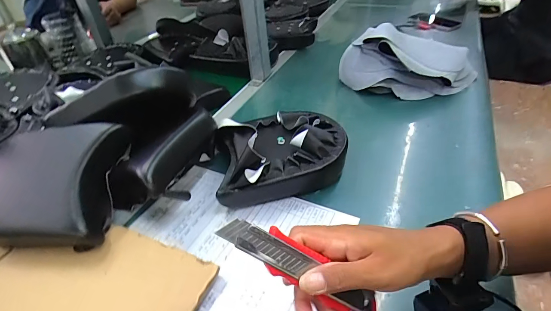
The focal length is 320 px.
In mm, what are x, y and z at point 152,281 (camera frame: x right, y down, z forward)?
(-145, 148, 379)

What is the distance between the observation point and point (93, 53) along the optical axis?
3.309ft

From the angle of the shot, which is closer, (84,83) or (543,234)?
(543,234)

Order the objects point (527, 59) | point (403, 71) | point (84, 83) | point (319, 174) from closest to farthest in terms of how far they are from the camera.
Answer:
1. point (319, 174)
2. point (403, 71)
3. point (84, 83)
4. point (527, 59)

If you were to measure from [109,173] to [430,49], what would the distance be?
737 millimetres

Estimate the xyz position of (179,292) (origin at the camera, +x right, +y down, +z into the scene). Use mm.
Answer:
(-107, 153, 362)

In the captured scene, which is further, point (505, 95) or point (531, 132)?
point (505, 95)

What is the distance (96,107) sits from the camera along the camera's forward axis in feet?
1.676

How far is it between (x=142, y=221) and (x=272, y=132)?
0.248 m

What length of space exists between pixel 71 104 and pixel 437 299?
0.550 meters

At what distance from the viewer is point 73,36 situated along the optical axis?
95.9 centimetres

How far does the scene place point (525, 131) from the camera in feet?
3.050

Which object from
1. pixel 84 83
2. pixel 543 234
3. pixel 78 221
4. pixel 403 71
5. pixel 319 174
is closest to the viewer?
pixel 543 234

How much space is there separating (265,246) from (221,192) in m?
0.232

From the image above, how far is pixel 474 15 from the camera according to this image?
1.164m

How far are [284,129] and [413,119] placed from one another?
0.307m

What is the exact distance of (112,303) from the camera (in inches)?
14.25

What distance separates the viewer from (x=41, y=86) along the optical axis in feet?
2.607

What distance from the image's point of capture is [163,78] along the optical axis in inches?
19.80

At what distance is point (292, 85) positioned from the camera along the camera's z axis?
0.799 meters

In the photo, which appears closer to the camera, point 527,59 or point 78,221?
point 78,221

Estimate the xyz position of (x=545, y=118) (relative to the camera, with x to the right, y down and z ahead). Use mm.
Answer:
(800, -109, 955)

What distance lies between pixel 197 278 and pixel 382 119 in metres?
0.506
